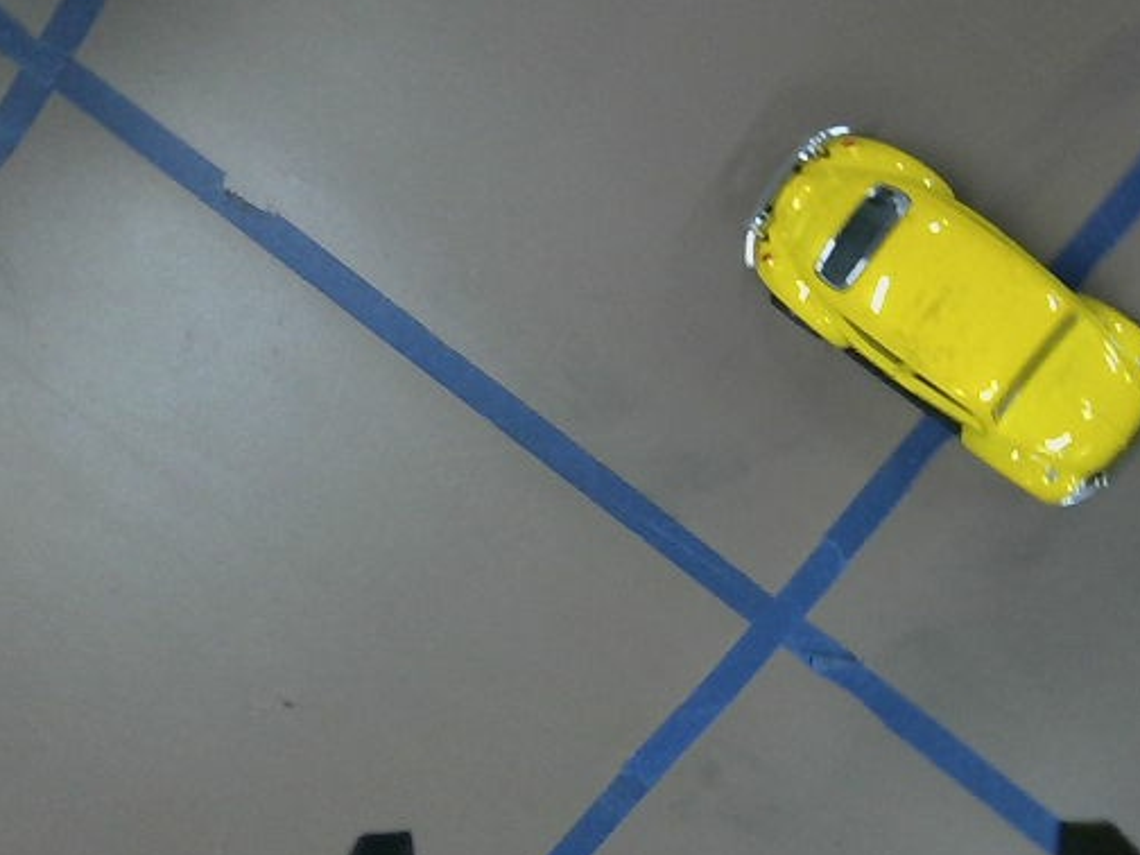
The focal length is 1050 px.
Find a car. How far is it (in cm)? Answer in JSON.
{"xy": [865, 249], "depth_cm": 24.6}
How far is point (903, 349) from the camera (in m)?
0.247
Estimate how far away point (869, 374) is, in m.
0.283
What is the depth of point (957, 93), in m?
0.267
